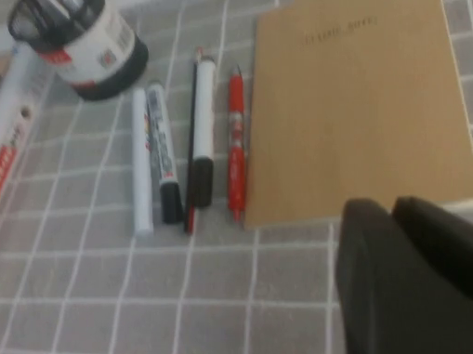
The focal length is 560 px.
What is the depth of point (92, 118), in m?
0.520
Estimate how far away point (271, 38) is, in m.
0.461
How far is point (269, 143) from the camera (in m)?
0.401
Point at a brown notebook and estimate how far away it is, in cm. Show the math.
Position in the image: (352, 88)
Endpoints: (251, 104), (458, 78)
Size in pixels = sqrt((458 - 251)**2 + (104 - 78)**2) = 209 px
Physical size ~ 13.9 cm
Distance from the camera = focal length * physical size / size in pixels = 560 * 13.9 / 209 = 37.2 cm
